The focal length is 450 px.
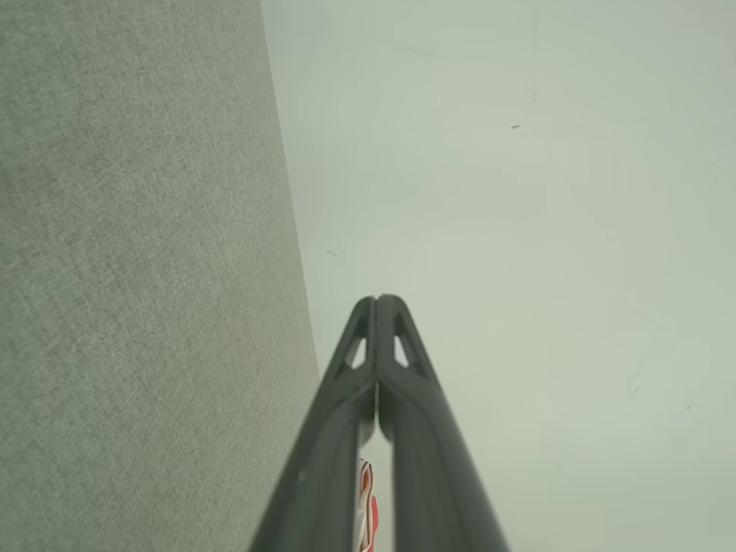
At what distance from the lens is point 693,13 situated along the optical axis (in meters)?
0.352

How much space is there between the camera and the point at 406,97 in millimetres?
429

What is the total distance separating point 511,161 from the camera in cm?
43.2

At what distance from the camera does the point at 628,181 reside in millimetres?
414

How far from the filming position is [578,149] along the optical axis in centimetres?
41.8

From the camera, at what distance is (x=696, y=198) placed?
0.401 meters

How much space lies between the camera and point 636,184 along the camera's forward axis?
413 mm

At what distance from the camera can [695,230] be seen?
0.402m

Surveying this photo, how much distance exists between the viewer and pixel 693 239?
0.403 m
